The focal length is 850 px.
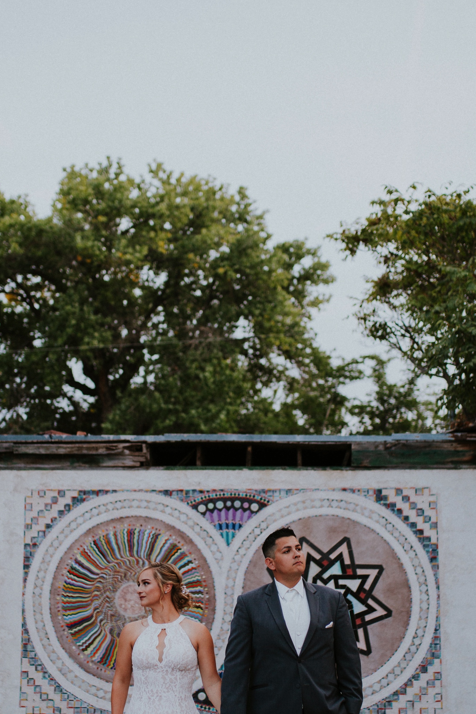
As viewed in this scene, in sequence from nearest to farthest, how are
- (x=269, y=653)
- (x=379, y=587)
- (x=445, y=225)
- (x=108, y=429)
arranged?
(x=269, y=653)
(x=379, y=587)
(x=445, y=225)
(x=108, y=429)

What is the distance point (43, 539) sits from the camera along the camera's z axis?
8298 millimetres

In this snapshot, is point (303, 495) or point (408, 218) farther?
point (408, 218)

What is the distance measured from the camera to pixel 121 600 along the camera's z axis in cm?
816

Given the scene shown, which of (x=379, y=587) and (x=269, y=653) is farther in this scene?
(x=379, y=587)

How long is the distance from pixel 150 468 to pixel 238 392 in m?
12.2

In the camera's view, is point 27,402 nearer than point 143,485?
No

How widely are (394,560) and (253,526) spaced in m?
1.42

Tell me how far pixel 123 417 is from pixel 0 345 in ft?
13.9

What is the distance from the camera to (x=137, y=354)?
2141 centimetres

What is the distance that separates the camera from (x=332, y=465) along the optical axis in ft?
28.8

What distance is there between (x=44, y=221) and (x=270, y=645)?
57.0 feet

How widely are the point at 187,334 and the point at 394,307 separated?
697 centimetres

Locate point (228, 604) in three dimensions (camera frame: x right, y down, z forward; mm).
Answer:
(-88, 2418, 8109)

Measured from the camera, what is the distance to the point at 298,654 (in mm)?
3911

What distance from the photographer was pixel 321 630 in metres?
3.94

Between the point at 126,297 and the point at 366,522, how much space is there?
14.1 m

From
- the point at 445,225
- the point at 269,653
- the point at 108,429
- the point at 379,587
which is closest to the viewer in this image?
the point at 269,653

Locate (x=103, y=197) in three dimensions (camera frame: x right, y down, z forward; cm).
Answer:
(-334, -394, 2124)

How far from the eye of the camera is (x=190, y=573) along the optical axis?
823 cm

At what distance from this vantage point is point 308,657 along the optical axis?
12.8 ft

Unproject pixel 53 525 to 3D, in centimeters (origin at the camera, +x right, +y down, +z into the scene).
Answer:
(-185, 168, 833)

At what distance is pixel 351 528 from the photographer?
8303 millimetres
